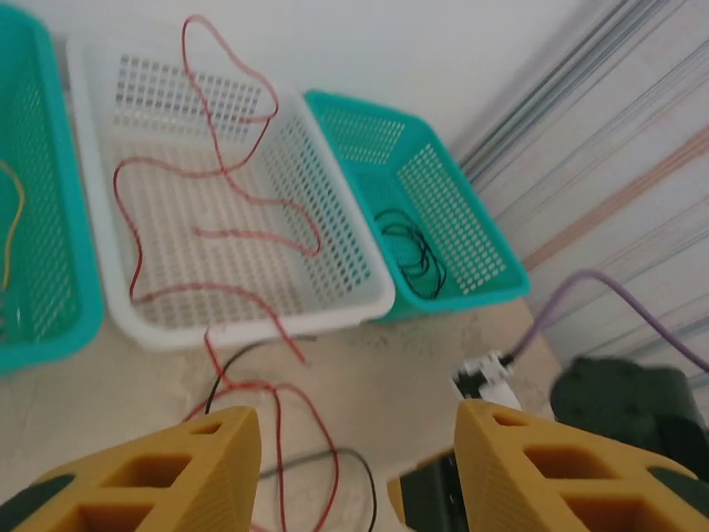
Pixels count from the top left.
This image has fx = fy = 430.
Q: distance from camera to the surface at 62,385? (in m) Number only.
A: 0.335
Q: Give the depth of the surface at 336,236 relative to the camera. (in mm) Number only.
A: 494
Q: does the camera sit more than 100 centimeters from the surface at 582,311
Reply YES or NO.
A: NO
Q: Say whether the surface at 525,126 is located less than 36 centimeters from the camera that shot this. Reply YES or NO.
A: NO
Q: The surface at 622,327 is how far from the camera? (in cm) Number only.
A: 72.4
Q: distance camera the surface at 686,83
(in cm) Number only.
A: 65.3
